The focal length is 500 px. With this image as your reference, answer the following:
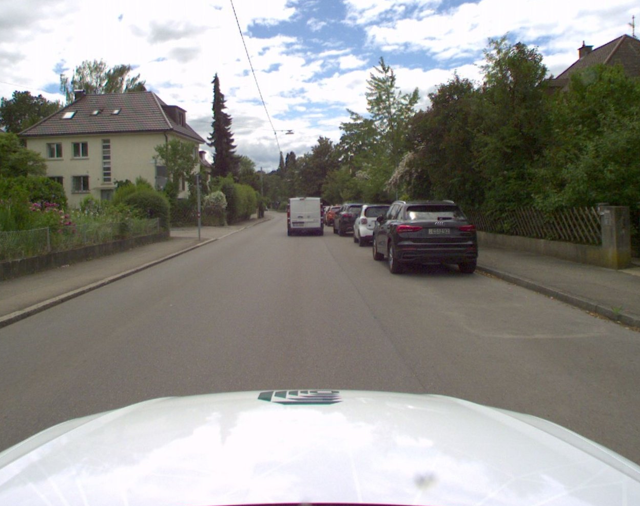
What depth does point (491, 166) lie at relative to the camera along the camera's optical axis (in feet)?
48.0

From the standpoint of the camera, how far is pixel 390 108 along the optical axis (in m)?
32.0

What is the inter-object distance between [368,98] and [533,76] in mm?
22163

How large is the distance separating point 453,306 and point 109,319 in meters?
4.81

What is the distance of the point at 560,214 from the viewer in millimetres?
11688

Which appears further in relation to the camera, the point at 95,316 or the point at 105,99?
the point at 105,99

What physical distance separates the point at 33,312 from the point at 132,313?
1712 mm

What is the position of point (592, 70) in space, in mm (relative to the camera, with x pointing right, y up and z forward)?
(6672, 4469, 12288)

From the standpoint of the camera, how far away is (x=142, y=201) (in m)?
21.6

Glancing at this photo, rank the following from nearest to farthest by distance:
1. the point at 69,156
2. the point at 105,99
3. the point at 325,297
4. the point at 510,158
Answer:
the point at 325,297
the point at 510,158
the point at 69,156
the point at 105,99

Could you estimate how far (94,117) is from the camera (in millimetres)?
38954

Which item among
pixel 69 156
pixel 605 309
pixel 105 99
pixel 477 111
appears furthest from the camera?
pixel 105 99

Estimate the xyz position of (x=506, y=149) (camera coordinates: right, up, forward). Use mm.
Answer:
(5091, 2847, 13762)

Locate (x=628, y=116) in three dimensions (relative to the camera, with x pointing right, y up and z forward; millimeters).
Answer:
(7471, 3318, 12277)

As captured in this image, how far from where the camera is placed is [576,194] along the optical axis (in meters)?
10.9

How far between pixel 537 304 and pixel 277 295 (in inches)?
153

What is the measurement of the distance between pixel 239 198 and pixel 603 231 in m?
35.5

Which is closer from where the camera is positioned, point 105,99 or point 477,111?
point 477,111

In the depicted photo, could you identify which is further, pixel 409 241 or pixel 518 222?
pixel 518 222

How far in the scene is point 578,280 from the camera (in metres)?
8.67

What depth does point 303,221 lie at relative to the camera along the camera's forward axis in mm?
24309

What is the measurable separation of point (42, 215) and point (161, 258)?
3532 mm

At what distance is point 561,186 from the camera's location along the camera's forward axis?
12.4 metres
